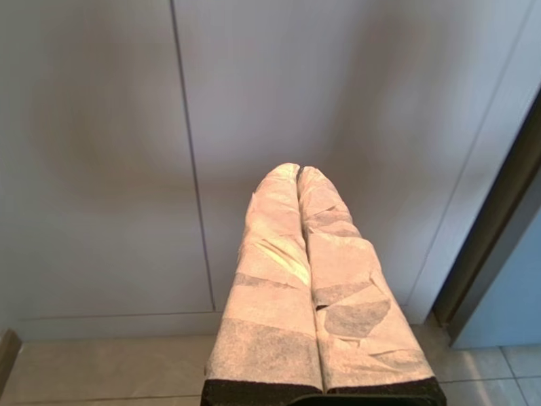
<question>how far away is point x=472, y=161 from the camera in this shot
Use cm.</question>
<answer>76.8 centimetres from the camera.</answer>
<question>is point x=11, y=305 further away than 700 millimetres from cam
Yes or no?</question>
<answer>yes</answer>
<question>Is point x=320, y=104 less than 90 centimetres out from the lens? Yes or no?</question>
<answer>yes</answer>
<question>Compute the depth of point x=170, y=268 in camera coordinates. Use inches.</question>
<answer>35.9 inches or so.</answer>
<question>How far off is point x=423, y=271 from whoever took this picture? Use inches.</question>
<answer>Around 38.8 inches.</answer>
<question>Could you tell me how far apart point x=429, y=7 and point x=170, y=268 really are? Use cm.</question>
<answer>Roughly 65.2 centimetres.</answer>
